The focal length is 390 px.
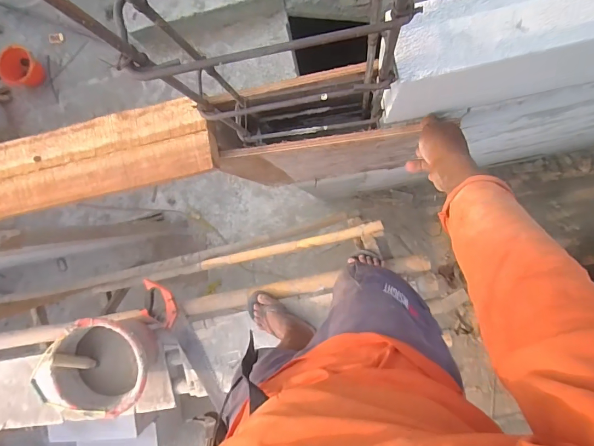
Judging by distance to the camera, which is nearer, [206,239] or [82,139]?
[82,139]

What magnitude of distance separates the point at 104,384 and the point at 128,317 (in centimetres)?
20.4

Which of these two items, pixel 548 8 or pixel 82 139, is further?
pixel 82 139

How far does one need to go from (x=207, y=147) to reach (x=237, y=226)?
2.27 m

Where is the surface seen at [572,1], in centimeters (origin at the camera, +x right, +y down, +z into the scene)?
(26.6, -21.3, 37.0)

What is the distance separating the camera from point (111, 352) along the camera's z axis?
3.909ft

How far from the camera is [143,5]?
11.23 inches

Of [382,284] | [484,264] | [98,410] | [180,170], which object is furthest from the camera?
[98,410]

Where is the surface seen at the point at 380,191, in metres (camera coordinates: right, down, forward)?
(0.563, -0.212, 2.614)

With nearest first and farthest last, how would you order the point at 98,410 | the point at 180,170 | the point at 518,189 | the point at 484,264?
the point at 484,264 → the point at 180,170 → the point at 98,410 → the point at 518,189

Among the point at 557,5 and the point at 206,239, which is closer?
the point at 557,5

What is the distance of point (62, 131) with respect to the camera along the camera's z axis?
59.4 centimetres

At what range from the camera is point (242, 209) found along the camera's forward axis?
2794 millimetres

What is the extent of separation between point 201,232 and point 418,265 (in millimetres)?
1927

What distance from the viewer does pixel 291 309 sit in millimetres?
1207

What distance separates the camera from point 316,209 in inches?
108.50

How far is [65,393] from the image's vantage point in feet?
3.75

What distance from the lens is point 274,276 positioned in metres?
2.73

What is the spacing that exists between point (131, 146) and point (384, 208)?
2.22m

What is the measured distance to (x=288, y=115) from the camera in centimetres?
67.4

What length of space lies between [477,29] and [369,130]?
21.6cm

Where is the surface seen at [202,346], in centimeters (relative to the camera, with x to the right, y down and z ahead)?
(-30.8, 40.0, 126.5)

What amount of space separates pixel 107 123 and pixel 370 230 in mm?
918
